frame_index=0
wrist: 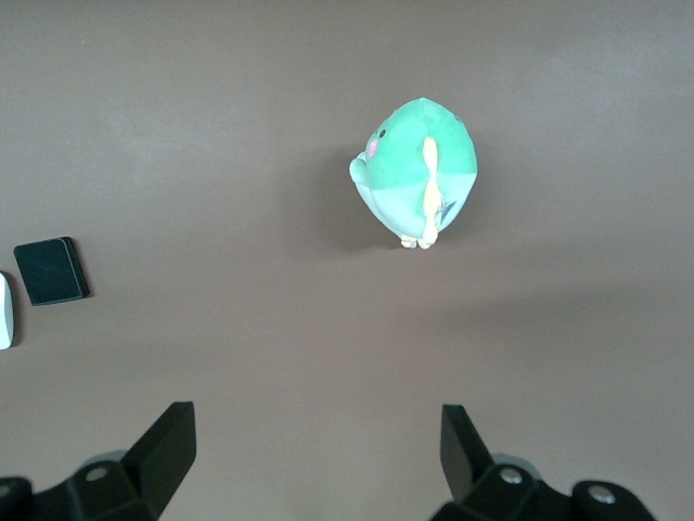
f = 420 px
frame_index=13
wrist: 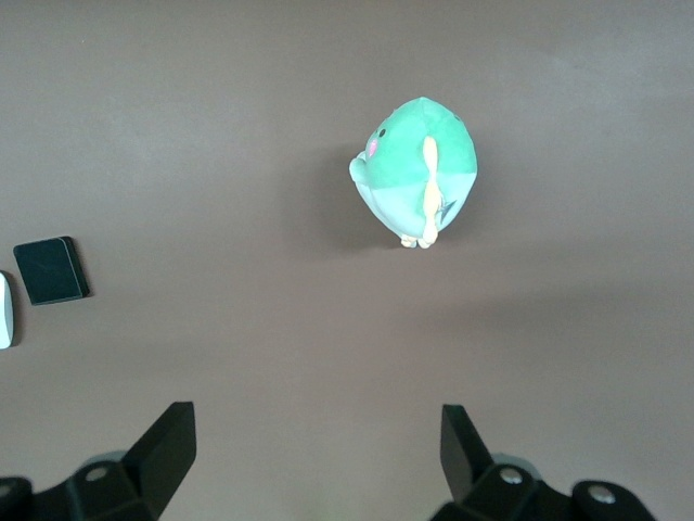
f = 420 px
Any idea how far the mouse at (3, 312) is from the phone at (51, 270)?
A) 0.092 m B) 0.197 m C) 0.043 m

A

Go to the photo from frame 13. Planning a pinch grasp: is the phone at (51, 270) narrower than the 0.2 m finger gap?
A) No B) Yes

B

